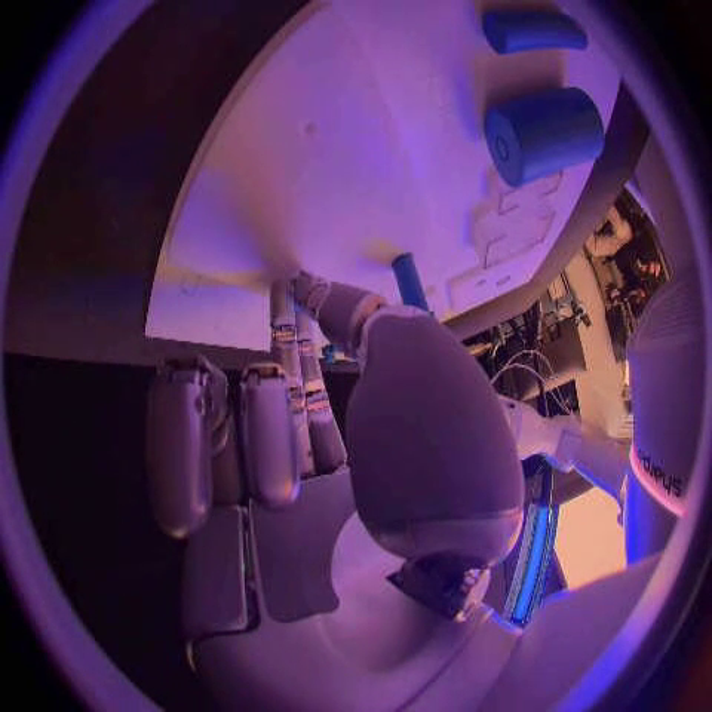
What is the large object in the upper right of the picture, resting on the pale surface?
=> A thick cylinder
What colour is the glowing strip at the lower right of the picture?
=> The glowing strip is blue.
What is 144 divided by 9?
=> 16
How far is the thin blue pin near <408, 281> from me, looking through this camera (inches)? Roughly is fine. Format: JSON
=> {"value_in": 5}
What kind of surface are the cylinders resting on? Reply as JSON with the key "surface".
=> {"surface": "pale, smooth tabletop"}
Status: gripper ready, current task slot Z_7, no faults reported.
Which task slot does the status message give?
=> Z_7
